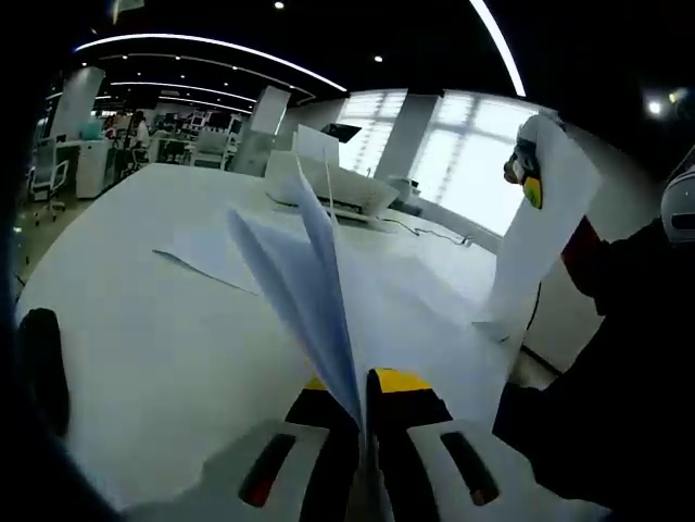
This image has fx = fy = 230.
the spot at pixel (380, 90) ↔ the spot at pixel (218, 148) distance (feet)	9.9
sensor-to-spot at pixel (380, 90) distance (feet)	11.2
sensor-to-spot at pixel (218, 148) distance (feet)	7.3
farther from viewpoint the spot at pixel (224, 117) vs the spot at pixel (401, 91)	spot at pixel (224, 117)
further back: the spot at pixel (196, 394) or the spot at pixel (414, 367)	spot at pixel (414, 367)
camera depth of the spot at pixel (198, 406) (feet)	0.3
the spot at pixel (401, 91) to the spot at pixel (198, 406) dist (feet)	14.2
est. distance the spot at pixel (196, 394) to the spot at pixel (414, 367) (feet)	0.6
